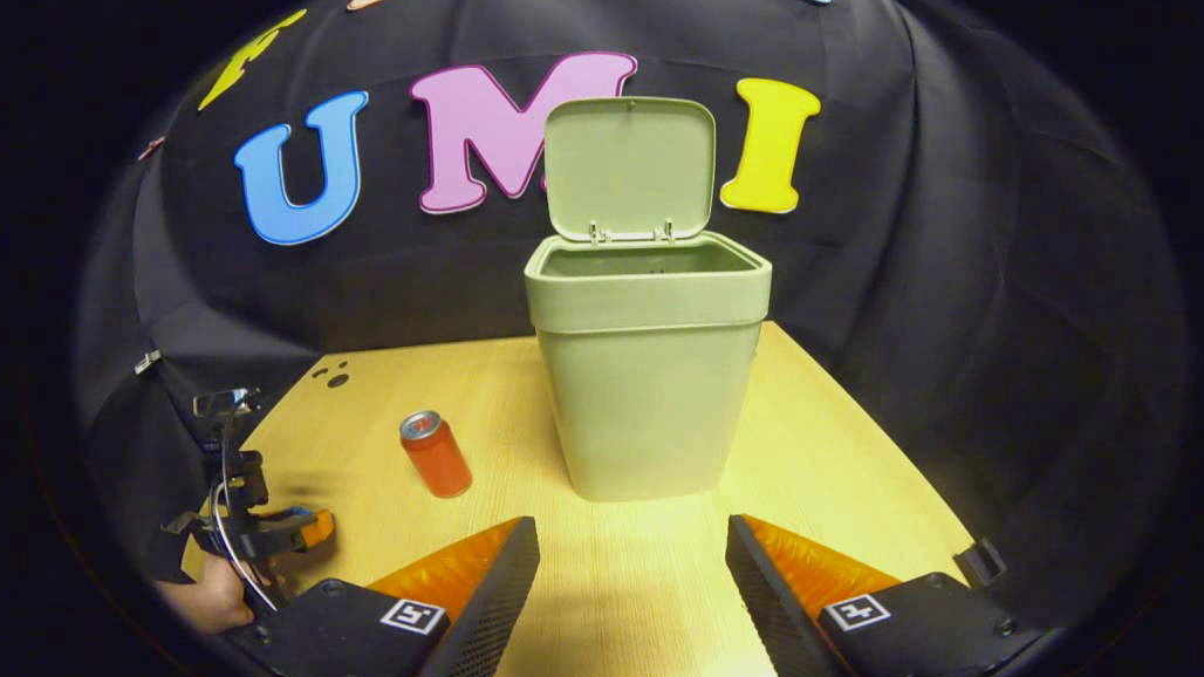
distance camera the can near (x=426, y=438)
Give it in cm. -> About 35.7 centimeters.
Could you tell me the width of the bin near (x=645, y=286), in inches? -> Just about 7.1 inches.
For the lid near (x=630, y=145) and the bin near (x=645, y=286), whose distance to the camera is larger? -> Looks like the lid.
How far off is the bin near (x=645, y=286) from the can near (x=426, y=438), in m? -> It comes to 0.289 meters.
